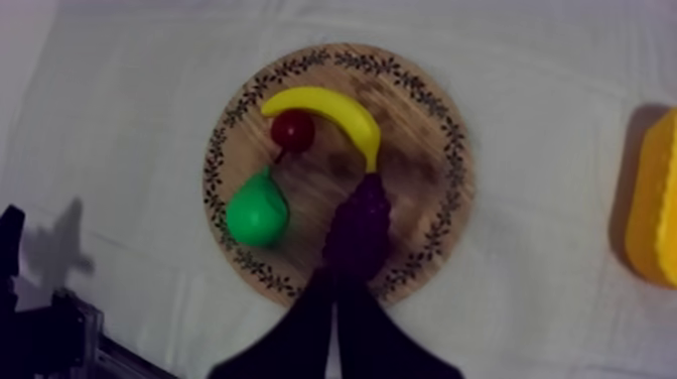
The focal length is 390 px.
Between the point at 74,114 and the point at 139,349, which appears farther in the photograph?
the point at 74,114

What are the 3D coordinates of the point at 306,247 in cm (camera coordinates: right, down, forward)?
(-4.6, 6.1, 42.1)

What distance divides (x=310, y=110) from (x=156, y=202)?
0.24 m

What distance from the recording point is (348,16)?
438 millimetres

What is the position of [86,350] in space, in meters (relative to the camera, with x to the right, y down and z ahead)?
(-0.369, 0.223, 0.425)

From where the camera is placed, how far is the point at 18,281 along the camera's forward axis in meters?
0.50

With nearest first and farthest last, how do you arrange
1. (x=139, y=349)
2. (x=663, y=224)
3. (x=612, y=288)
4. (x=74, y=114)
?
1. (x=663, y=224)
2. (x=612, y=288)
3. (x=139, y=349)
4. (x=74, y=114)

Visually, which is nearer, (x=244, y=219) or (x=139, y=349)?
(x=244, y=219)

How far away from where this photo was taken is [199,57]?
0.47 m

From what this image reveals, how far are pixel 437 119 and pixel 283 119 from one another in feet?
0.53

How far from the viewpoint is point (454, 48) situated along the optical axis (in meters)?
0.41

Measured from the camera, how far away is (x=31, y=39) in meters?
0.56

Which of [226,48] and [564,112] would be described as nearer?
[564,112]

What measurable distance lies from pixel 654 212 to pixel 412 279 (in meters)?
0.26

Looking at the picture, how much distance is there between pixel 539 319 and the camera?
375 mm

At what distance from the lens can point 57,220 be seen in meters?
0.49

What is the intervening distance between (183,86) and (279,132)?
0.18 m

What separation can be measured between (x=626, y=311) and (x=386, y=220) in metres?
0.31

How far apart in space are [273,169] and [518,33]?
0.33 m

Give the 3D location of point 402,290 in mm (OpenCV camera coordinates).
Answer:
(54, 101, 387)

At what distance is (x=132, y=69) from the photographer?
49.5cm

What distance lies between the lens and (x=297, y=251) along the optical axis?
423 mm

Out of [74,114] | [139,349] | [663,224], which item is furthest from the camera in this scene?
[74,114]
